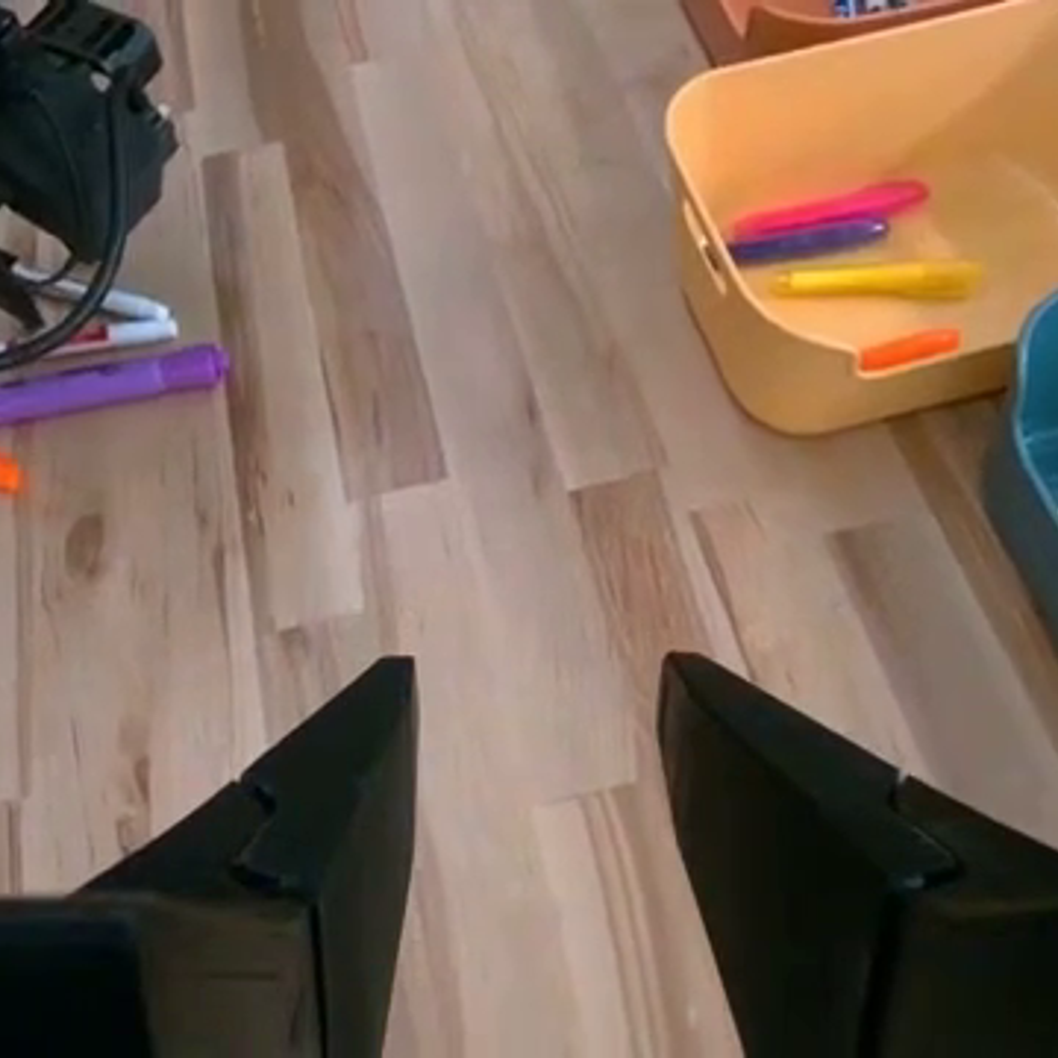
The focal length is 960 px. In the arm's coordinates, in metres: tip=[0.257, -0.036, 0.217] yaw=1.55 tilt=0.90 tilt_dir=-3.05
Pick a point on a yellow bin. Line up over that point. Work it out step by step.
Yellow bin: pixel (1006, 101)
Spot straight below the gripper: (583, 949)
Offset right in the picture ≈ 0.206 m
Offset up in the picture ≈ 0.333 m
Picture right, in the arm's axes = (cos(yaw), sin(yaw)) = (cos(1.55), sin(1.55)) = (0.021, 1.000)
Picture up, in the arm's axes = (-sin(yaw), cos(yaw)) = (-1.000, 0.021)
Move = offset right · picture right + offset up · picture up = 0.206 · (0.021, 1.000) + 0.333 · (-1.000, 0.021) = (-0.329, 0.213) m
Goal = tip + move = (0.257, -0.036) + (-0.329, 0.213) = (-0.072, 0.177) m
Distance to move = √((-0.329)² + 0.213²) = 0.392 m
Already lined up (within 0.02 m)? 0.392 ≥ 0.02, so no
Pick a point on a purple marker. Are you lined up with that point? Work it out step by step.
Purple marker: pixel (130, 380)
Spot straight below the gripper: (583, 949)
Offset right in the picture ≈ -0.184 m
Offset up in the picture ≈ 0.230 m
Picture right, in the arm's axes = (cos(yaw), sin(yaw)) = (cos(1.55), sin(1.55)) = (0.021, 1.000)
Picture up, in the arm's axes = (-sin(yaw), cos(yaw)) = (-1.000, 0.021)
Move = offset right · picture right + offset up · picture up = -0.184 · (0.021, 1.000) + 0.230 · (-1.000, 0.021) = (-0.234, -0.179) m
Goal = tip + move = (0.257, -0.036) + (-0.234, -0.179) = (0.023, -0.215) m
Distance to move = √((-0.234)² + (-0.179)²) = 0.295 m
Lined up (within 0.02 m)? 0.295 ≥ 0.02, so no
